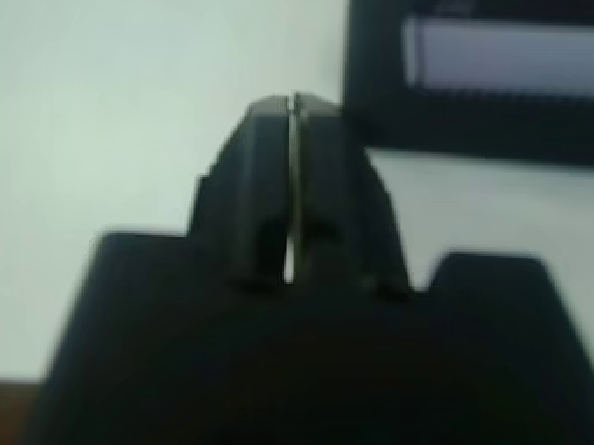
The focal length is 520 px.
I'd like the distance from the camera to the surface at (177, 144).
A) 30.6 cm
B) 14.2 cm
B)
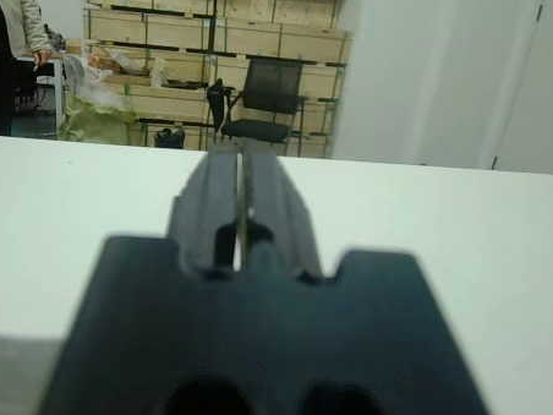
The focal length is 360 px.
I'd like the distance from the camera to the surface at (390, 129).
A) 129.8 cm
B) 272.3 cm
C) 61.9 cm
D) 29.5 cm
B)
